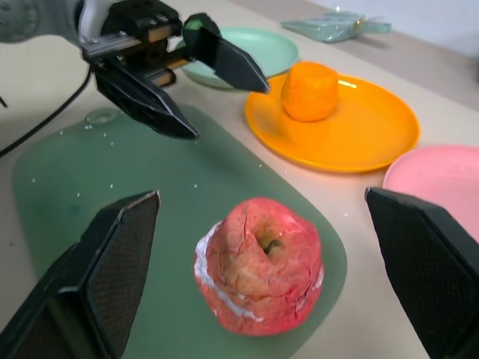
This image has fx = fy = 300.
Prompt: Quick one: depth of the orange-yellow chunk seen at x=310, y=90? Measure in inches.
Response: 13.2

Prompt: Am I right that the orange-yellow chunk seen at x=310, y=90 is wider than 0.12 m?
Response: nope

